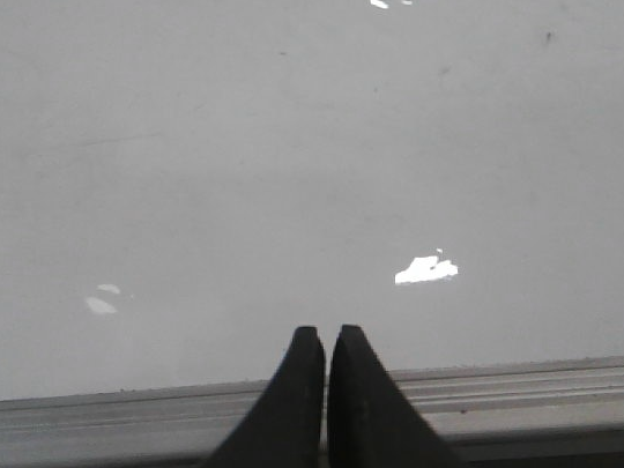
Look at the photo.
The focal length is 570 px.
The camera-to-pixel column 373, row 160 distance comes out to 17 cm.
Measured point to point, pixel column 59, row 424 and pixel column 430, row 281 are 11 cm apart.
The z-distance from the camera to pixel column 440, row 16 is 17 cm.
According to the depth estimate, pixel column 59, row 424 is 17 cm from the camera.
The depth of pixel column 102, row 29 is 18 cm.
